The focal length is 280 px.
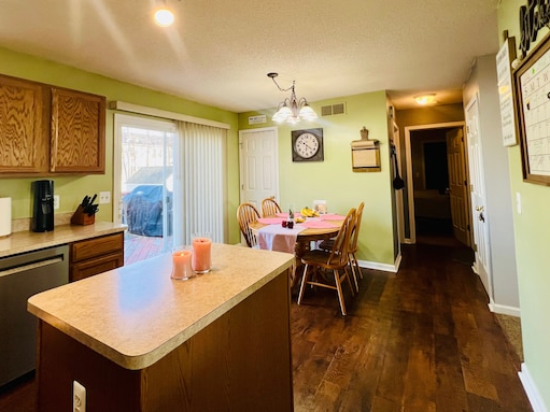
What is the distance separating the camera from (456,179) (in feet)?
17.6

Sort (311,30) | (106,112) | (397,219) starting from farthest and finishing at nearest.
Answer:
(397,219), (106,112), (311,30)

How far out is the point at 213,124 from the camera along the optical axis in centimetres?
422

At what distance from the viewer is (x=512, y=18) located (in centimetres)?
175

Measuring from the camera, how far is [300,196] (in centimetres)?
446

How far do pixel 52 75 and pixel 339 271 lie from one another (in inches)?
145

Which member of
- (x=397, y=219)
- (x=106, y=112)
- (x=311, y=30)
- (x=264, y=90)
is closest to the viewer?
(x=311, y=30)

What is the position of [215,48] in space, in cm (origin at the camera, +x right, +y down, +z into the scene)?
(-52, -135, 241)

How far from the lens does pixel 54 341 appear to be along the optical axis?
2.81ft

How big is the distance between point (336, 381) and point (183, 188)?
2886 mm

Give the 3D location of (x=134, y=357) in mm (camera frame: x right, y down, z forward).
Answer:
(-325, 348, 630)

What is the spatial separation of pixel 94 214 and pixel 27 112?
980 mm

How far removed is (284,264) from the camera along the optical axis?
1.35 m

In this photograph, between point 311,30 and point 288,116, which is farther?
point 288,116

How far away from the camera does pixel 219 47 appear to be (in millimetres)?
2392

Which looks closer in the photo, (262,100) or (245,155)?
(262,100)

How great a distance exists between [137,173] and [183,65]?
1.36 metres

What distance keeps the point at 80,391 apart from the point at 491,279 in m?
3.34

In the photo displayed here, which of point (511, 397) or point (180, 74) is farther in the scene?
point (180, 74)

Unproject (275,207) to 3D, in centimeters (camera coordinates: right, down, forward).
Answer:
(-2, 1, 428)

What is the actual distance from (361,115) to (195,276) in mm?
3582

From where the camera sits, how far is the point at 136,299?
95 centimetres

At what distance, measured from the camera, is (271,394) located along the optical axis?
3.95 ft
